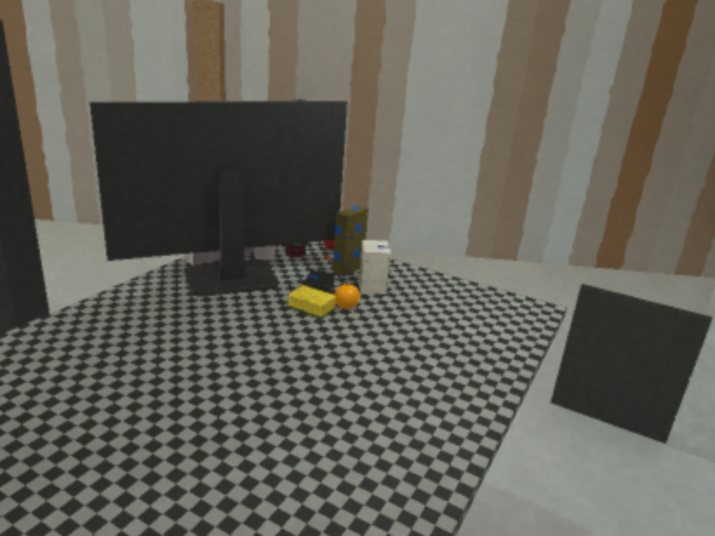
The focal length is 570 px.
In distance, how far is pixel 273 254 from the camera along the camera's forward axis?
1587mm

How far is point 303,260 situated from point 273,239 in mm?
162

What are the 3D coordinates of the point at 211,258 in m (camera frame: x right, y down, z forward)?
(-0.400, -0.027, 1.533)

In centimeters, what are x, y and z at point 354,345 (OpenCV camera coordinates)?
(-1.1, 16.2, 120.9)

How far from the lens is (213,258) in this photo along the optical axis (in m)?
1.537

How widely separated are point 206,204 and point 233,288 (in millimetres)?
212

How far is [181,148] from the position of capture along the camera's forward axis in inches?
49.93

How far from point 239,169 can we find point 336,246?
0.324m

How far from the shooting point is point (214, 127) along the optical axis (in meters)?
1.280

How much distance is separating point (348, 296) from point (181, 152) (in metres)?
0.501

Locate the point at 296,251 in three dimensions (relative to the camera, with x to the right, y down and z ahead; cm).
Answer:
(-17.5, -4.8, 159.9)

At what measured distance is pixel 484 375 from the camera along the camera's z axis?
1.149 m

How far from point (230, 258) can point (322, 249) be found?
0.349m

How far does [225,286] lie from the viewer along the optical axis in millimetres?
1388

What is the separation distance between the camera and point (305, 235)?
4.879 feet

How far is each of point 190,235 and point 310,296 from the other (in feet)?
1.083

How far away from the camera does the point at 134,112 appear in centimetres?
119.7

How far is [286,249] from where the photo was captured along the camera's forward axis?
5.293 feet
